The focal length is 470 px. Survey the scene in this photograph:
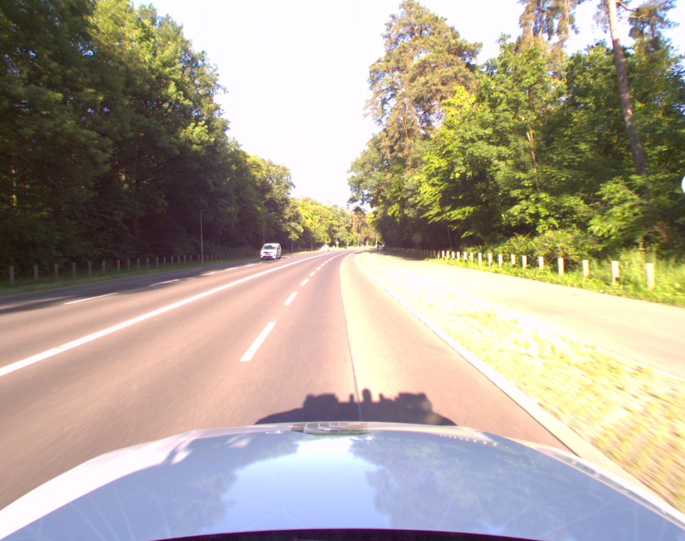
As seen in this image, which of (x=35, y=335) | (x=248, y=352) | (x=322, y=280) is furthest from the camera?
(x=322, y=280)

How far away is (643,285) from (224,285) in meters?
13.2

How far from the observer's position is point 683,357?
6192 millimetres

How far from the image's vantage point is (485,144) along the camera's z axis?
2461 cm

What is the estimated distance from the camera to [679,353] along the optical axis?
6.38 metres

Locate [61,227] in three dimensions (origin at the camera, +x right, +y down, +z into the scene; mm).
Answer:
(-16721, -2550, 26839)

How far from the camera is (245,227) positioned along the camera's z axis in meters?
72.2

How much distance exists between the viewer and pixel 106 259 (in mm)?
33044

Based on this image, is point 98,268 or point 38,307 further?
point 98,268

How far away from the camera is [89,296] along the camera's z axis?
13537 millimetres

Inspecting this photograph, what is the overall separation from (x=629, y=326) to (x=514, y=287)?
6939 mm

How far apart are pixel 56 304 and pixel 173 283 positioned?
21.8 feet

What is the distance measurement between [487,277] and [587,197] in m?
6.16

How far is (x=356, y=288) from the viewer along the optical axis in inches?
640

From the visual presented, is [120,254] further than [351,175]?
No

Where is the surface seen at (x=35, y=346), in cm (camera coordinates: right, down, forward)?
(-479, 115, 714)

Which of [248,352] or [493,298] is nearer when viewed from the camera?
[248,352]

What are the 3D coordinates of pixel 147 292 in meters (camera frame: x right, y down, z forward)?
(-6.39, 0.69, 15.01)

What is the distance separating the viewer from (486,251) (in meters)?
27.7

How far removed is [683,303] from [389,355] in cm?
815

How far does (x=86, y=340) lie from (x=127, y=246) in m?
28.9

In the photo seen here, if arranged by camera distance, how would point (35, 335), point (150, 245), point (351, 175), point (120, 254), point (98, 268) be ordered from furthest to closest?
point (351, 175) → point (150, 245) → point (120, 254) → point (98, 268) → point (35, 335)

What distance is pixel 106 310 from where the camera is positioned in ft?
35.8
